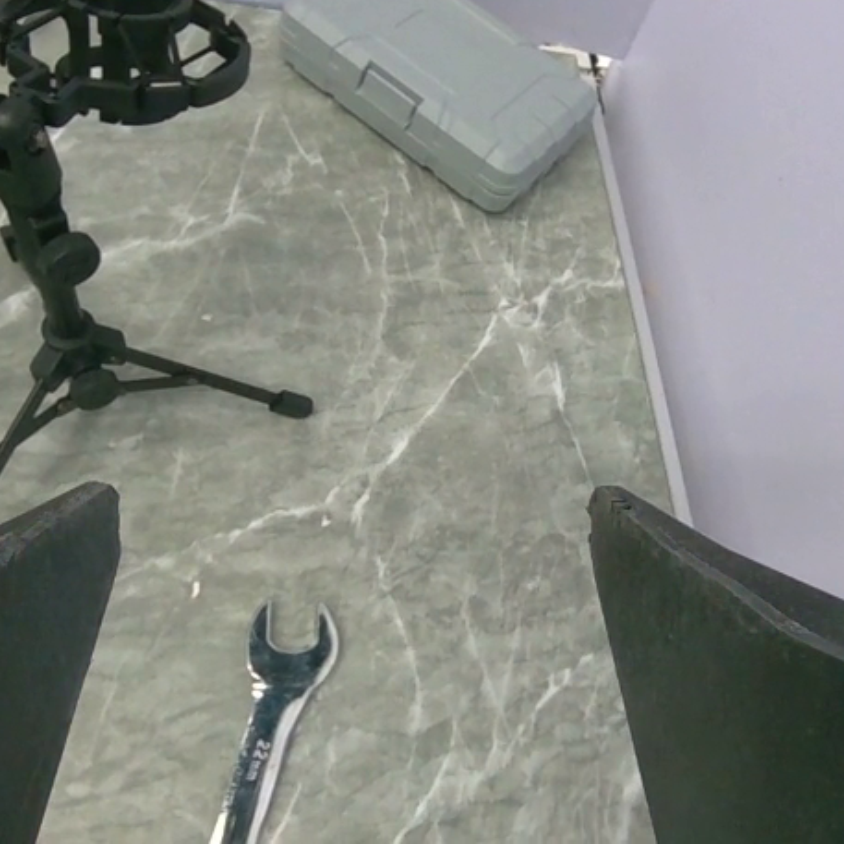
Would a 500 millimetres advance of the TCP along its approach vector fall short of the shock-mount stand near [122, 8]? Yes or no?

No.

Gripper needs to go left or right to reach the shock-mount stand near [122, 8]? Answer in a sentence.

I'd say left.

